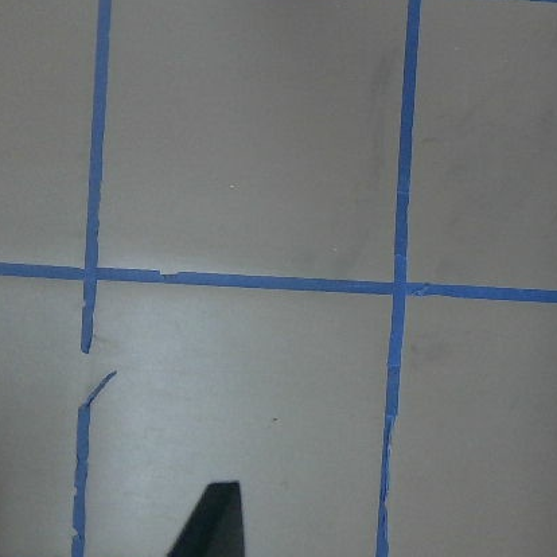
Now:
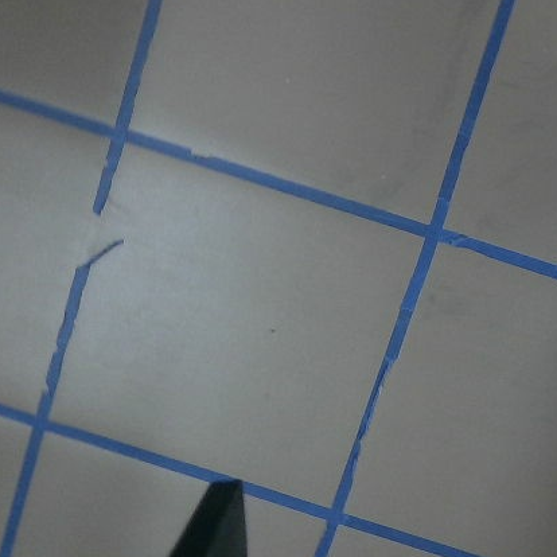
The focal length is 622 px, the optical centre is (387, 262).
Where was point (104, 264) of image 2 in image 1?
[103, 398]
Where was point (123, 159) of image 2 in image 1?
[98, 296]
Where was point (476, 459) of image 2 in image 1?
[498, 489]
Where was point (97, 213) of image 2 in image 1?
[86, 352]
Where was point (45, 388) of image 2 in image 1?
[73, 532]
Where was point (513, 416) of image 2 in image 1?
[520, 439]
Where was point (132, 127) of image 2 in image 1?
[100, 264]
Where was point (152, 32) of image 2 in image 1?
[99, 176]
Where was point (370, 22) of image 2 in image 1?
[293, 117]
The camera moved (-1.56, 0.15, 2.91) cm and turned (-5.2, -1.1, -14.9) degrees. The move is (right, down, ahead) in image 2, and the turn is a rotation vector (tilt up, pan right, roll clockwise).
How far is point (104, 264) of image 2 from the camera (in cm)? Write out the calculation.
In image 1: (103, 398)
Lens distortion: small
With the camera's turn undone = (103, 398) rotated by (5.2, 1.1, 14.9) degrees = (102, 265)
Parallax in x = 102 − 104 = -2 px, too small to triangulate
Depth by eye ≈ 47.9 cm
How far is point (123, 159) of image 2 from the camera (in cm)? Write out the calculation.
In image 1: (98, 296)
Lens distortion: small
With the camera's turn undone = (98, 296) rotated by (5.2, 1.1, 14.9) degrees = (119, 166)
Parallax in y = 166 − 159 = 7 px, too small to triangulate
Depth by eye ≈ 46.9 cm
